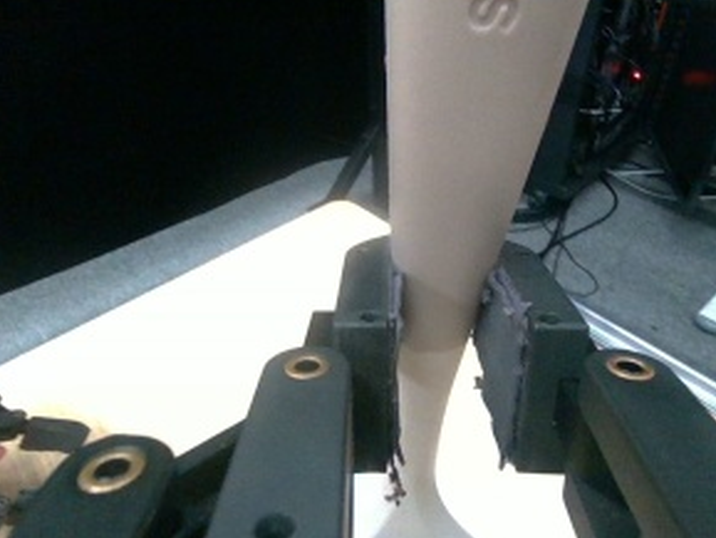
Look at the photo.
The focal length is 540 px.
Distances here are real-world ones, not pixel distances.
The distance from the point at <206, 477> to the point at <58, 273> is 1.7 meters.
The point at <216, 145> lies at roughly 1.6 meters from the camera.
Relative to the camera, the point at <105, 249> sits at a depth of 1.6 meters.
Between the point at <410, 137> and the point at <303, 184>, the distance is 1.9 meters.
